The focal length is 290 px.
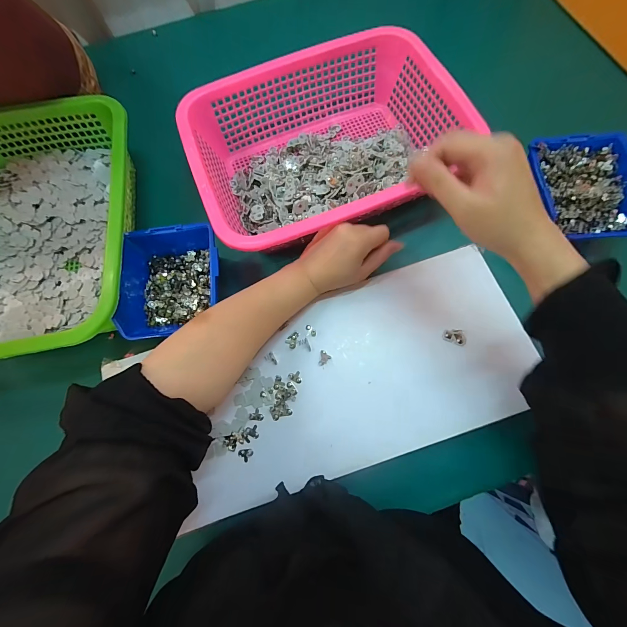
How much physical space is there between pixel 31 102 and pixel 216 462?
52.6cm

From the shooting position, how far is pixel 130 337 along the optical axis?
356 millimetres

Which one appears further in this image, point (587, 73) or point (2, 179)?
point (587, 73)

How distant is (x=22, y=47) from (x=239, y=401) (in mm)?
452

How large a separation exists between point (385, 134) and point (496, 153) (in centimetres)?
28.3

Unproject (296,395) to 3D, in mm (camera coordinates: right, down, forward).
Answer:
(-20, 96, 345)

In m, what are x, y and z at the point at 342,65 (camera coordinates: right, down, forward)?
(0.042, -0.363, 0.431)

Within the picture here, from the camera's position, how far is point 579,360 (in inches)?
9.06

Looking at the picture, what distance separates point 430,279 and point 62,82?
0.569 m

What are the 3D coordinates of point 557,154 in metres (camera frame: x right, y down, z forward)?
(0.310, -0.202, 0.374)

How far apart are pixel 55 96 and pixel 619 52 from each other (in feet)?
3.018

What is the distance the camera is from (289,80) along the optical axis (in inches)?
16.70

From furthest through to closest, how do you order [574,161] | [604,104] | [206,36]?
[206,36]
[604,104]
[574,161]

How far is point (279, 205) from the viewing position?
1.286ft

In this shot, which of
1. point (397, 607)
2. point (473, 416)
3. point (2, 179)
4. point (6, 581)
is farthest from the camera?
point (2, 179)

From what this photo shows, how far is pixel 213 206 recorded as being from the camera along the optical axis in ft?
1.123

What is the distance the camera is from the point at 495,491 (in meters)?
0.308

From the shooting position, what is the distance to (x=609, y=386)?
0.210 m

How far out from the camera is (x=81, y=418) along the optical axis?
205mm

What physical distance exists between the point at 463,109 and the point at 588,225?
0.699ft

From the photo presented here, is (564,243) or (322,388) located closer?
(564,243)

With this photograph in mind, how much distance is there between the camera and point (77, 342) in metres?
0.306

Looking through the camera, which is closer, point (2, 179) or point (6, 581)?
point (6, 581)
